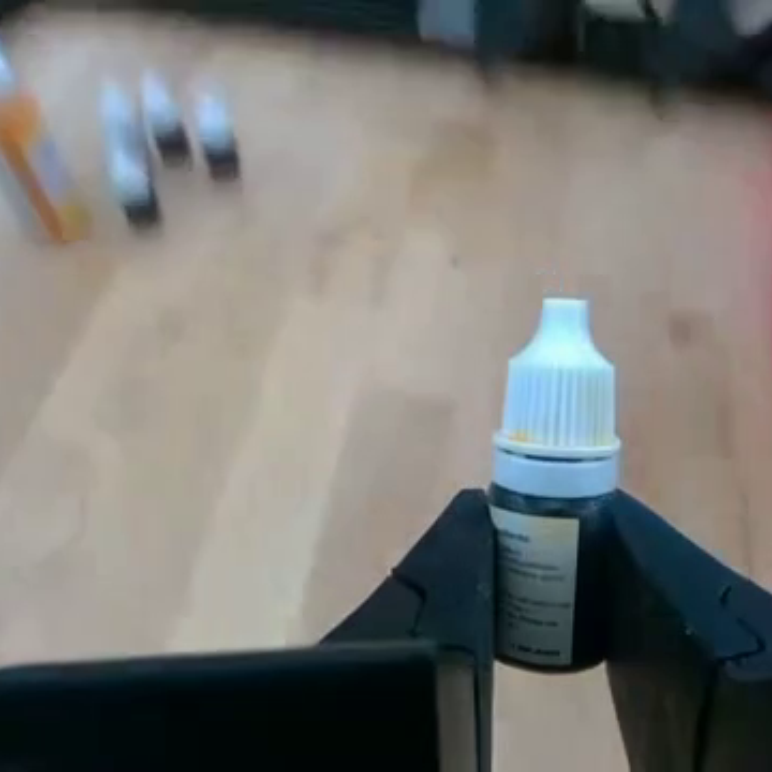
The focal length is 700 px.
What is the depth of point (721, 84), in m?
0.497
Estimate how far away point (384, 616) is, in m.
0.067
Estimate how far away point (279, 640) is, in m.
0.271
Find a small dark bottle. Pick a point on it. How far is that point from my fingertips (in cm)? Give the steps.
Where the fingertips would meet: pixel (543, 514), depth ≈ 11.0 cm
Small dark bottle: pixel (556, 447), depth ≈ 8.8 cm
Ahead = object depth − fingertip depth = 8.8 − 11.0 = -2.2 cm
Right of the fingertips ≈ 0.0 cm
Down from the fingertips ≈ -1.2 cm
Distance = √(ahead² + right² + down²) = √((-2.2)² + 0.0² + (-1.2)²) = 2.5 cm
